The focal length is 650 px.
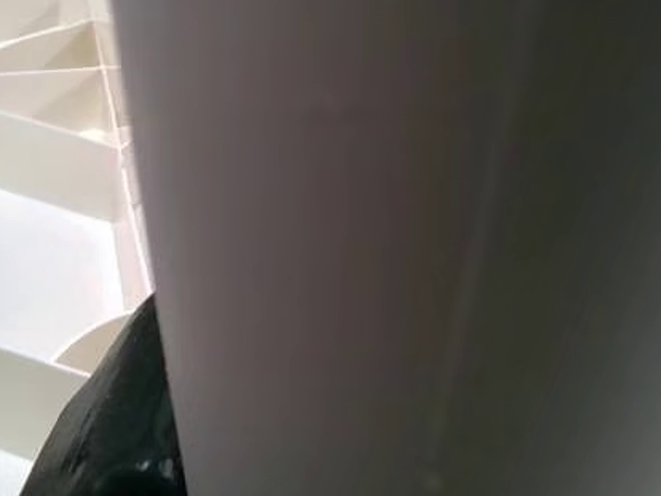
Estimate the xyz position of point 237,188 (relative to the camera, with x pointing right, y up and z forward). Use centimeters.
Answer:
(-0.7, 0.5, 5.0)

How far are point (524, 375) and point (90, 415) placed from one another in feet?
0.133

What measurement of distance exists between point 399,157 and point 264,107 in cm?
1.0

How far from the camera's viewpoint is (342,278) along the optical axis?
50 millimetres

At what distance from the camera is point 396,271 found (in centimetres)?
4.9

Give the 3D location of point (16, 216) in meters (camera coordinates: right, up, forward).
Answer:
(-0.119, 0.012, 0.238)

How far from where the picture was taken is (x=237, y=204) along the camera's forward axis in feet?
0.165

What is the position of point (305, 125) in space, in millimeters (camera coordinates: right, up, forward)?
(-2, 9, 45)

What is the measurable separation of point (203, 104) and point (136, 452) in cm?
3.2

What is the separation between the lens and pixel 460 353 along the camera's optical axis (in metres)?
0.051

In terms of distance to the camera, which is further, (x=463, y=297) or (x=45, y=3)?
(x=45, y=3)

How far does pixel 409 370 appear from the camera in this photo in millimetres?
53

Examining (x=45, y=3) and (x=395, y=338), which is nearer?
(x=395, y=338)

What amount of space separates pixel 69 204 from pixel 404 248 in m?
0.230

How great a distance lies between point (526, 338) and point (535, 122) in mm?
17

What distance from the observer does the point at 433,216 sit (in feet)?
0.151

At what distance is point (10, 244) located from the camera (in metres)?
0.224

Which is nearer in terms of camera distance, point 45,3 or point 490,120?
point 490,120

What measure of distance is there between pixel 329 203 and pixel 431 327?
0.013 m

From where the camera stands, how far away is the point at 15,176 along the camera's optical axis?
0.809 feet

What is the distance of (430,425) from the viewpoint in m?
0.055
